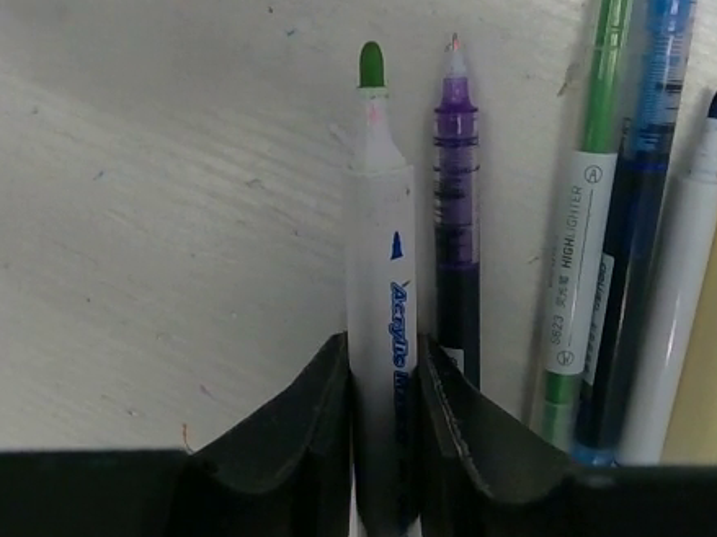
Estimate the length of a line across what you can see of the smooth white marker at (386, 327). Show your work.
Real size ≈ 1.2 cm
Edges: (347, 328), (415, 327)
Apparent size = √((415 − 347)² + (328 − 327)²) = 68 px
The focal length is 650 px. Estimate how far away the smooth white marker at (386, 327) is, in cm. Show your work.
Distance = focal length × real size / apparent size = 650 × 1.2 / 68 = 11.5 cm
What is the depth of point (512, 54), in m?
0.13
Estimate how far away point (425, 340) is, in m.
0.14
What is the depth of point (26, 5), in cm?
14.1
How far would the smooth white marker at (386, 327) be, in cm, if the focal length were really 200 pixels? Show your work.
Distance = focal length × real size / apparent size = 200 × 1.2 / 68 = 3.5 cm
